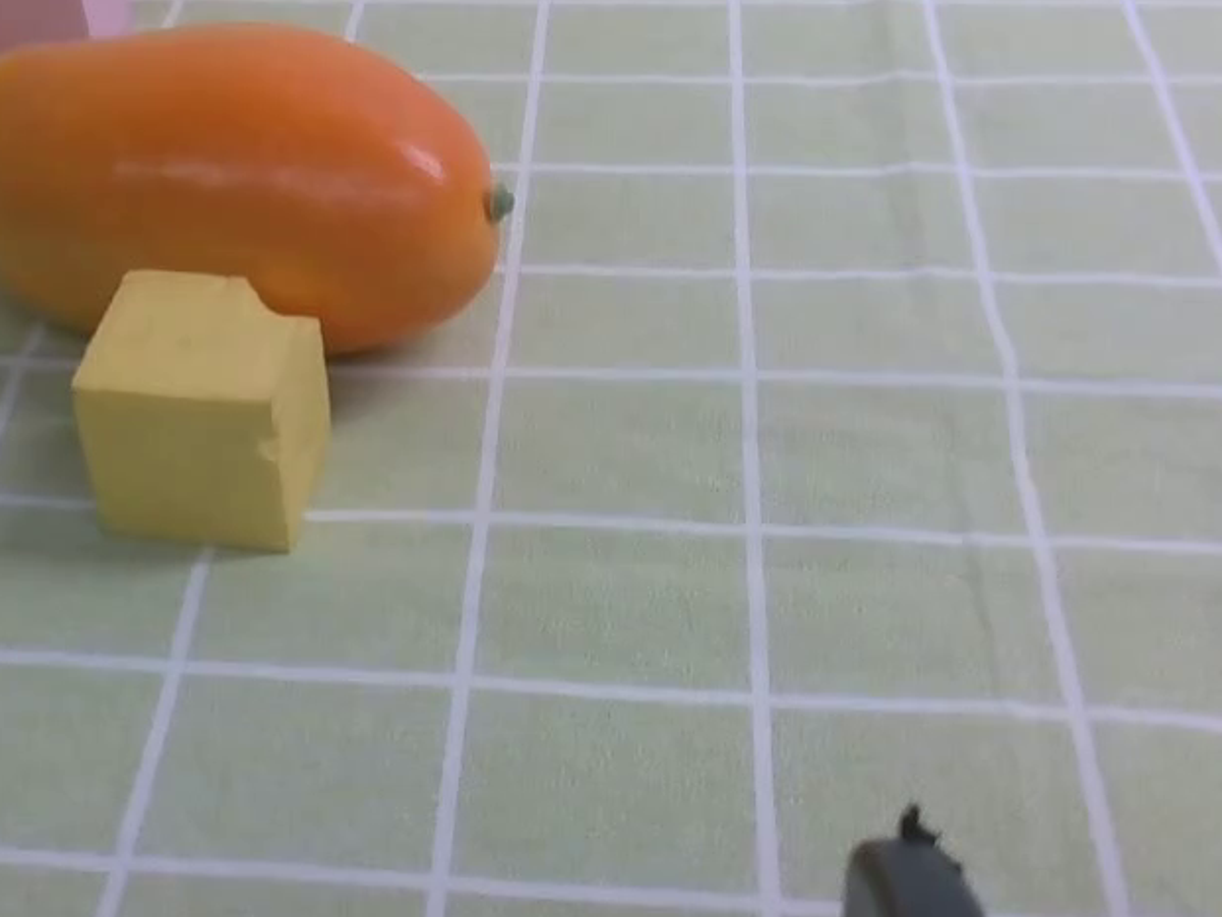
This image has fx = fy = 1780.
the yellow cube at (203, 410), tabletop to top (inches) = 1.3
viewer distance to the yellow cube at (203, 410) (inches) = 11.5
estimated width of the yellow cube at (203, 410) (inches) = 1.8
